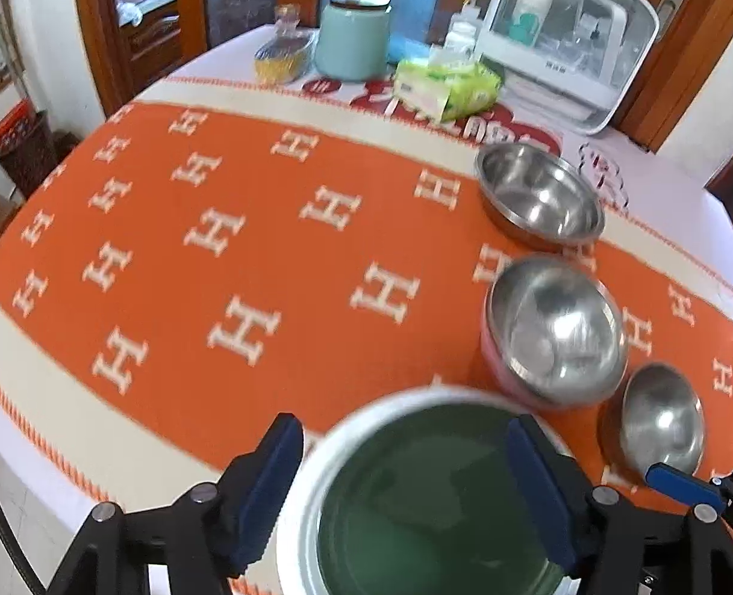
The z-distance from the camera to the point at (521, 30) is four hundred forty-two millimetres.
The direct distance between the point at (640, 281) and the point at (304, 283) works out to three hundred eighty-one millimetres.
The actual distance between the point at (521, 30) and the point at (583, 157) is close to two hundred thirty-three millimetres.
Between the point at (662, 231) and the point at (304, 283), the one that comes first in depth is the point at (304, 283).
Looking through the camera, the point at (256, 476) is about eighty-one millimetres away.
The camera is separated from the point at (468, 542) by one hundred seventy-five millimetres.
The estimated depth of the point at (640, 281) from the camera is three hundred fifty-six millimetres.
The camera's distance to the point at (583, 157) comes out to four hundred eighty-two millimetres.
